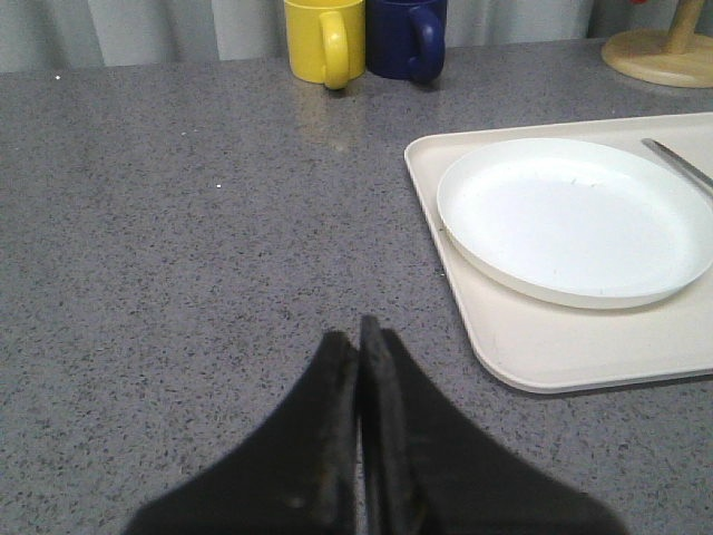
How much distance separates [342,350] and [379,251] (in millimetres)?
274

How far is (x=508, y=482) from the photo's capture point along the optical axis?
0.214 feet

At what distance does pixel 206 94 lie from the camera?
58.5cm

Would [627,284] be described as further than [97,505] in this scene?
Yes

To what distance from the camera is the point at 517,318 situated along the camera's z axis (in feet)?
1.077

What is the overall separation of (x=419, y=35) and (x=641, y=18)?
33.3 centimetres

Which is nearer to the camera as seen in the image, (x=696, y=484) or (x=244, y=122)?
(x=696, y=484)

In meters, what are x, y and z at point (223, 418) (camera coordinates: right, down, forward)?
(-0.068, 0.090, 0.280)

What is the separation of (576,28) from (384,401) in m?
0.707

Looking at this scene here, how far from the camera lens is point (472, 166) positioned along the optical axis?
44.3cm

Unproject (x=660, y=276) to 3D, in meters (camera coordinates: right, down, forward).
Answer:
(0.192, 0.022, 0.349)

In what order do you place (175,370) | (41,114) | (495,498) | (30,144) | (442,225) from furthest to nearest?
(41,114)
(30,144)
(442,225)
(175,370)
(495,498)

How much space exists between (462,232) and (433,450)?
325 millimetres

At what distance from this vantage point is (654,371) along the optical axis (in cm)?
28.8

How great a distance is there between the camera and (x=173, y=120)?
53.9 centimetres

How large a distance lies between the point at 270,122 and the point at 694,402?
413 mm

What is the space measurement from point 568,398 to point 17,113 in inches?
22.46

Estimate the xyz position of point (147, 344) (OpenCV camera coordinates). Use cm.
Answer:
(-12.2, 5.9, 31.9)

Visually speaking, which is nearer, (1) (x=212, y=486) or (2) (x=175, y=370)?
(1) (x=212, y=486)

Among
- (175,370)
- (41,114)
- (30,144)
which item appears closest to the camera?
(175,370)

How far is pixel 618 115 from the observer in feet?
1.740

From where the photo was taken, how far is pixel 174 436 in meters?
0.273

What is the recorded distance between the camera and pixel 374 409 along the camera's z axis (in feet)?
0.327
